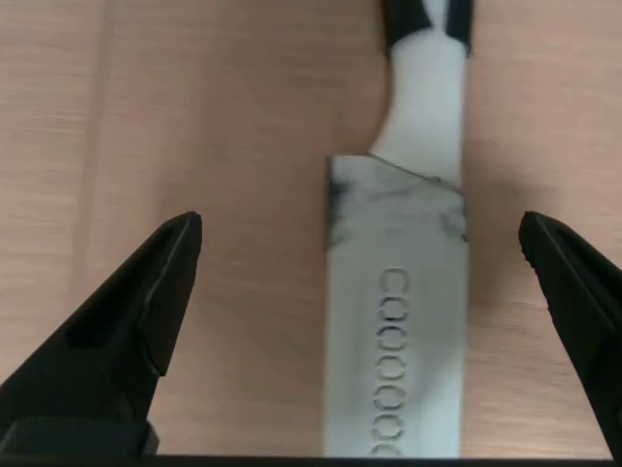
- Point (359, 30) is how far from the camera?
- 15.8 centimeters
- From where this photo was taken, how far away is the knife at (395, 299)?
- 13.1 centimeters
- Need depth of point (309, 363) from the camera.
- 14.3 centimeters
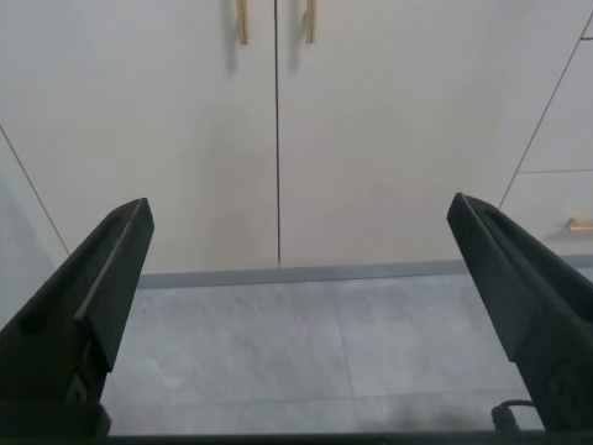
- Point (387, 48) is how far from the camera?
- 52.1 centimeters
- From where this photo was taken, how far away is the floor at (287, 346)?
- 82.1 centimeters
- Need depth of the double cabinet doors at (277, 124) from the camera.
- 58.1 centimeters
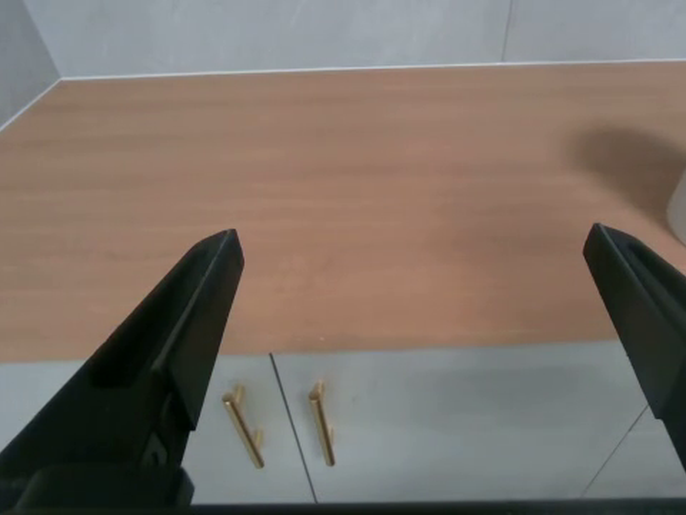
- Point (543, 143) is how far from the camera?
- 57.9 centimeters
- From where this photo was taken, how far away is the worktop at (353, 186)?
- 52.5 centimeters
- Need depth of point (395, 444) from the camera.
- 52.2 centimeters
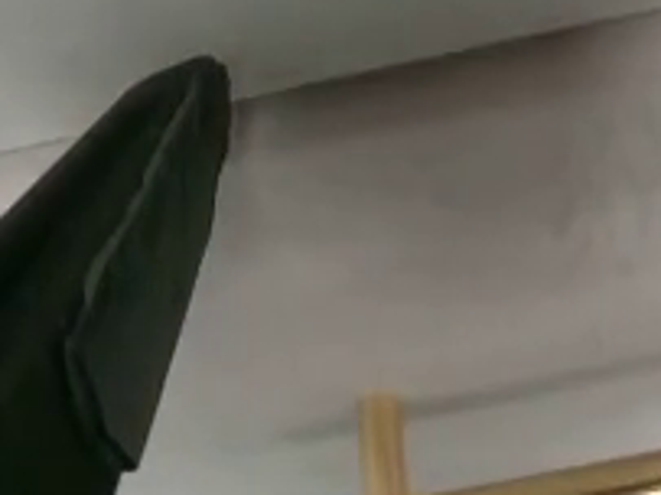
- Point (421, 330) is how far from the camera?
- 18.8 centimeters
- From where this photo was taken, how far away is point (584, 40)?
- 13.5 centimeters
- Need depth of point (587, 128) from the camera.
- 14.6 centimeters
